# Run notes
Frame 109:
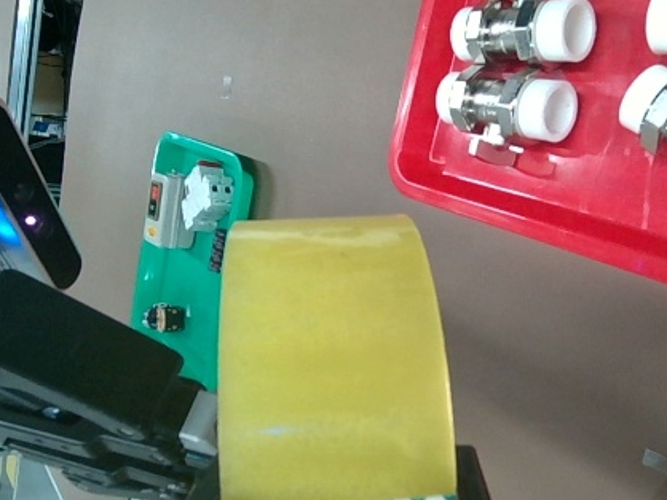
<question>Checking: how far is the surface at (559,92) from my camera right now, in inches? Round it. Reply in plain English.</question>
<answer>Measured from the camera, the surface at (559,92) is 16 in away.</answer>
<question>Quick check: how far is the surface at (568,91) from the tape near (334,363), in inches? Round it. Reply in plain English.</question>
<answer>The distance of the surface at (568,91) from the tape near (334,363) is about 13 in.</answer>
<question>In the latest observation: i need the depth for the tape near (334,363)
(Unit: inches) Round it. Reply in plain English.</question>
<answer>The camera is separated from the tape near (334,363) by 5 in.</answer>
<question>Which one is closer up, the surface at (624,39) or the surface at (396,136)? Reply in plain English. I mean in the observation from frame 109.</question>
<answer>The nearer to the camera, of the surface at (624,39) and the surface at (396,136), is the surface at (624,39).</answer>
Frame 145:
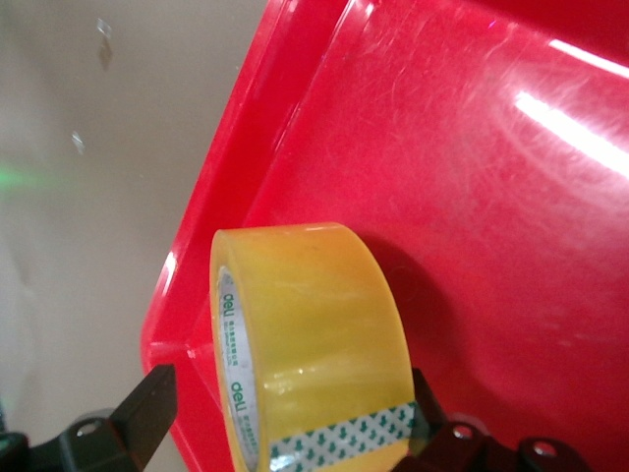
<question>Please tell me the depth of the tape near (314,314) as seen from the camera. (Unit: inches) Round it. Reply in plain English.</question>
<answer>The tape near (314,314) has a depth from the camera of 5 in.</answer>
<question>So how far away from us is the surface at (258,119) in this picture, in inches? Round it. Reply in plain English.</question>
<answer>The depth at the surface at (258,119) is 8 in.</answer>
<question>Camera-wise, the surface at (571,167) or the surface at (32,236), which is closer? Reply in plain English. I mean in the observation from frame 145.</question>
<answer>In the depth comparison of the surface at (571,167) and the surface at (32,236), the closer one is the surface at (571,167).</answer>
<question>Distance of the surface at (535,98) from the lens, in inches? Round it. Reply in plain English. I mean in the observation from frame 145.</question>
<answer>Seen from the camera, the surface at (535,98) lies at a depth of 6 in.</answer>
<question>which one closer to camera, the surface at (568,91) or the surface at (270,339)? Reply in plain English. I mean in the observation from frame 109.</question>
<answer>Between the surface at (568,91) and the surface at (270,339), the one that comes first in depth is the surface at (270,339).</answer>
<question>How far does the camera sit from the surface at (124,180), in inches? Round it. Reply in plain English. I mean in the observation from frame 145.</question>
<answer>The range from the camera to the surface at (124,180) is 14 in.</answer>
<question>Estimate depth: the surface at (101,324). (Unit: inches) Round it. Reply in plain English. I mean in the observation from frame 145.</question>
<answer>Looking through the camera, the surface at (101,324) is about 16 in away.</answer>
